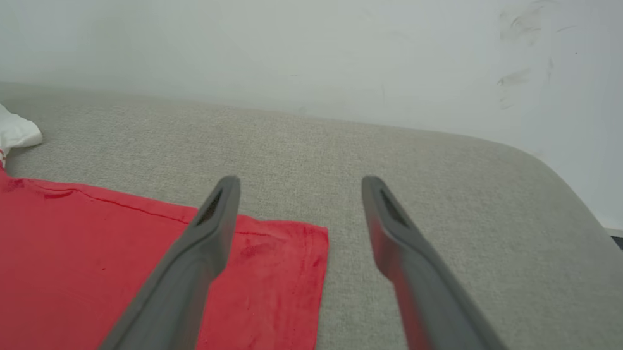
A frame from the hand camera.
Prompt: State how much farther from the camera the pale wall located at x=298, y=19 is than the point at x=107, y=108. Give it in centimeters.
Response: About 12.9 centimeters.

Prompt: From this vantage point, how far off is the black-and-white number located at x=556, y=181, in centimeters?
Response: I can't see the black-and-white number here.

